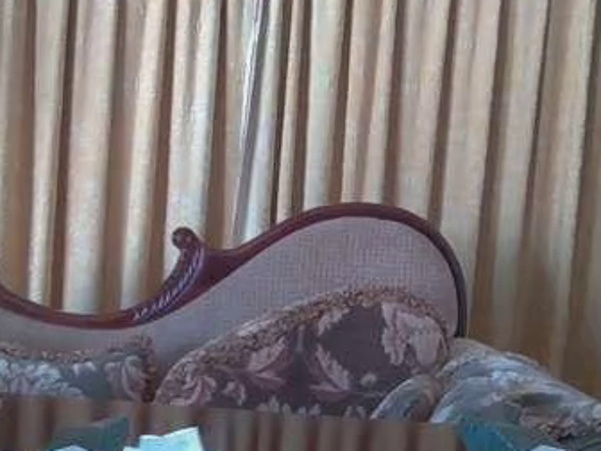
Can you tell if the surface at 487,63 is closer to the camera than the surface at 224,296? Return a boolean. False
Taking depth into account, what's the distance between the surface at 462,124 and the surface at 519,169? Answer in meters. About 0.27 metres apart.
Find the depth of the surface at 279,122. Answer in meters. Around 2.50 metres.
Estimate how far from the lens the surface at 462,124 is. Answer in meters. Its depth is about 2.57 metres.
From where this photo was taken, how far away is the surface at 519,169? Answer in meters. 2.59 metres.
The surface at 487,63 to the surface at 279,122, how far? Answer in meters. Looks like 0.77 metres.
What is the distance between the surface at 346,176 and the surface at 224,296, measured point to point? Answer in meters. About 0.83 metres.
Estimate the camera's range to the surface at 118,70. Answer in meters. It's about 2.44 metres away.
